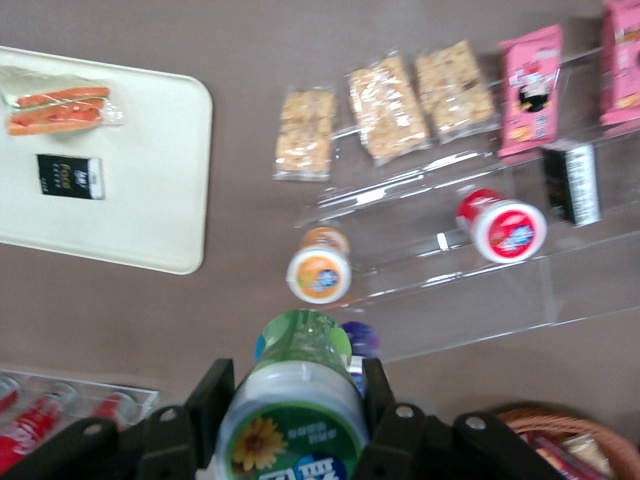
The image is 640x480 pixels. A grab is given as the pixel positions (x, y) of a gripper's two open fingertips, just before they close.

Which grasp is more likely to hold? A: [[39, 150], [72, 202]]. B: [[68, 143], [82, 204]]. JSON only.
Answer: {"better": "A", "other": "blocked"}

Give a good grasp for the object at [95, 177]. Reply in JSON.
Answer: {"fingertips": [[50, 147], [92, 202]]}

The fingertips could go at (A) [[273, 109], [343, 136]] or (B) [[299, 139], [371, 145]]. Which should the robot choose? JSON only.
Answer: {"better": "A", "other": "finger_hits_object"}

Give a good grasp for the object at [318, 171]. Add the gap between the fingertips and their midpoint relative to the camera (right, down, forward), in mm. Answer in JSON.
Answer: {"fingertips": [[273, 129], [341, 136]], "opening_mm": 82, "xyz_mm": [-20, -129, 461]}

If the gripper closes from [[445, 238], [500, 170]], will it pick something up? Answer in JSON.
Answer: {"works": false, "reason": "slips"}

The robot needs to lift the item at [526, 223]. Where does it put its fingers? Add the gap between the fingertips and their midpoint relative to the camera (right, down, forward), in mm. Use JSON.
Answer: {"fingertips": [[471, 256], [527, 191]], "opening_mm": 78, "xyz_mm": [163, -15, 359]}

